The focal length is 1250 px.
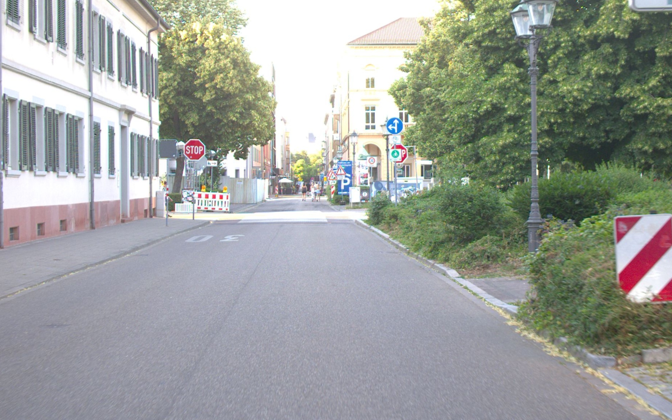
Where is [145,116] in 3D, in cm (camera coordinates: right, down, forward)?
(-714, -349, 4669)

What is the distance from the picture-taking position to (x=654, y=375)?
10.3 metres

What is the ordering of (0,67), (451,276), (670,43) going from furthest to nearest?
(670,43)
(0,67)
(451,276)

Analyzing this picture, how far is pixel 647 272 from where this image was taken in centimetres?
1071

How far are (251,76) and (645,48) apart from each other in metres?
31.9

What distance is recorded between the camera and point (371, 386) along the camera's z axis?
9.58 m

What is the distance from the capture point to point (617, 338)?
1048cm

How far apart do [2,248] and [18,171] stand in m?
2.20

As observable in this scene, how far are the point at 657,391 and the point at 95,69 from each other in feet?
98.2

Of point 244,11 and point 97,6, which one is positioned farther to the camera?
point 244,11

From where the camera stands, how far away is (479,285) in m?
18.6

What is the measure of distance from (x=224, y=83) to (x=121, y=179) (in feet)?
88.7

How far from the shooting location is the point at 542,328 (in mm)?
12775

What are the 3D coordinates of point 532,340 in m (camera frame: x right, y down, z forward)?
(1.96, 1.29, 12.41)

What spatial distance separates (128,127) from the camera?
43522mm

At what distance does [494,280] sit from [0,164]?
39.1ft

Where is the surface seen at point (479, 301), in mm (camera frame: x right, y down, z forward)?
(1887, 1187, 16375)

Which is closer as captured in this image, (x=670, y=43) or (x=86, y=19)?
(x=86, y=19)

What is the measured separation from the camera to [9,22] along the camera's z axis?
1048 inches

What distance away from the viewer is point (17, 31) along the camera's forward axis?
2753 centimetres

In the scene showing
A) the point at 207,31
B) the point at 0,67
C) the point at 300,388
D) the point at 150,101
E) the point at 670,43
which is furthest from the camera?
the point at 207,31

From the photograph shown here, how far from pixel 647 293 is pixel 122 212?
32884mm

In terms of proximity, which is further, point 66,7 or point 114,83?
point 114,83
